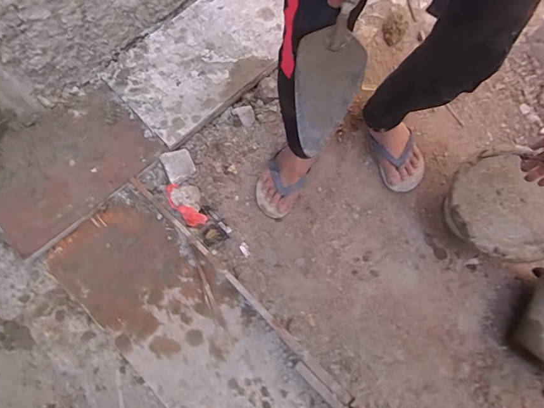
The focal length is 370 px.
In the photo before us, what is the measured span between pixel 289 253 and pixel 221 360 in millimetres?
298

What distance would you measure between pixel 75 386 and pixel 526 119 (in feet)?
4.372

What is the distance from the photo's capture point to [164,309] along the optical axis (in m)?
0.858

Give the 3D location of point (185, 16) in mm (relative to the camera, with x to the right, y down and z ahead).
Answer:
(-246, -534, 1039)

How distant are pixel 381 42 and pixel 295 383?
944 mm

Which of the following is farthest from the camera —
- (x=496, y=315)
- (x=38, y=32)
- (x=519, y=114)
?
(x=519, y=114)

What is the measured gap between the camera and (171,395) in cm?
80.1

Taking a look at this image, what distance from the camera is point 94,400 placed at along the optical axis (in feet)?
2.661

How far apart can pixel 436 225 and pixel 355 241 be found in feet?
0.689

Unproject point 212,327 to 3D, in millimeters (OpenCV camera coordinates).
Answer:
(-138, 283, 842)

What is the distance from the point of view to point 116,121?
0.967 metres

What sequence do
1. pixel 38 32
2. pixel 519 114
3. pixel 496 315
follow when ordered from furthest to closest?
1. pixel 519 114
2. pixel 496 315
3. pixel 38 32

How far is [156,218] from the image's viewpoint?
922 millimetres

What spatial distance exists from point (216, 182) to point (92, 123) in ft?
1.201

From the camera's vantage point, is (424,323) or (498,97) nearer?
(424,323)

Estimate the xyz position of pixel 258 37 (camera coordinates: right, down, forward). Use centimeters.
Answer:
(-4.0, -46.4, 102.6)

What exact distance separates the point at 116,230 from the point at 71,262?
4.94 inches

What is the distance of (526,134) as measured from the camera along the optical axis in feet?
3.309

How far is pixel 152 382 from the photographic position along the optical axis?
814mm

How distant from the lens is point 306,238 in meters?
0.930

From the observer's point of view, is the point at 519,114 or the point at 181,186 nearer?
the point at 181,186

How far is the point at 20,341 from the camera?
85.5 cm

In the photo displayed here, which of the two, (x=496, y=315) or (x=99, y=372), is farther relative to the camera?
(x=496, y=315)
